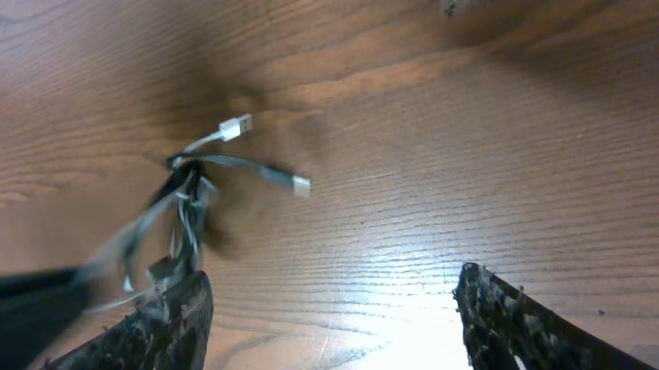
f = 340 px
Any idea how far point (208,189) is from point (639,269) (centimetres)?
They're about 31.7 cm apart.
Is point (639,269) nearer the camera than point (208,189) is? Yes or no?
yes
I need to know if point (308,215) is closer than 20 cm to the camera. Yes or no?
no
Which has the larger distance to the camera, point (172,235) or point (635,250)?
Point (172,235), by depth.
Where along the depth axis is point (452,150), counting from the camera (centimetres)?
22.3 cm.
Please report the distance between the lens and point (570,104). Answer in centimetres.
I'd estimate 19.3 cm.
